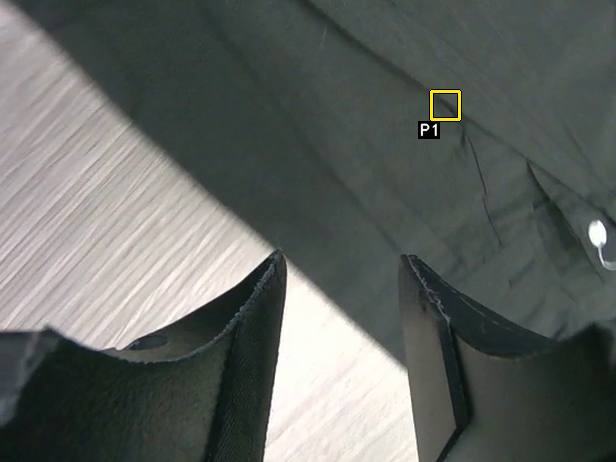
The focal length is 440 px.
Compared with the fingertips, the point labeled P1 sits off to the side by 44 millimetres right.
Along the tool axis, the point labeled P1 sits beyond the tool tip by 77 millimetres.
